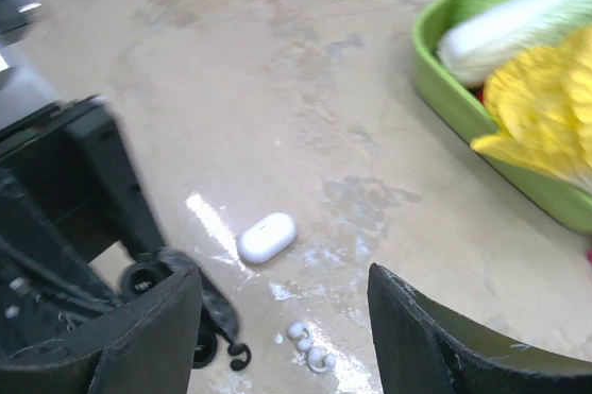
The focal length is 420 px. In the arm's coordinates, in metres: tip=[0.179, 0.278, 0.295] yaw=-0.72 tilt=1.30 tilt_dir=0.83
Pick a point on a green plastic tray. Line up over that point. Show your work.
Green plastic tray: pixel (439, 80)
Going straight down, the gripper lands at: (271, 361)
Gap right in the image ≈ 0.184 m
Gap up in the image ≈ 0.294 m
Image right, in the arm's axes = (cos(yaw), sin(yaw)) = (cos(-0.72), sin(-0.72)) = (0.752, -0.659)
Image up, in the arm's axes = (-sin(yaw), cos(yaw)) = (0.659, 0.752)
Move = gap right × image right + gap up × image up = 0.184 × (0.752, -0.659) + 0.294 × (0.659, 0.752) = (0.332, 0.100) m
New position = tip + move = (0.179, 0.278) + (0.332, 0.100) = (0.511, 0.378) m
Distance to move = √(0.332² + 0.100²) = 0.347 m
Lined up to begin with (within 0.02 m)? 0.347 ≥ 0.02, so no
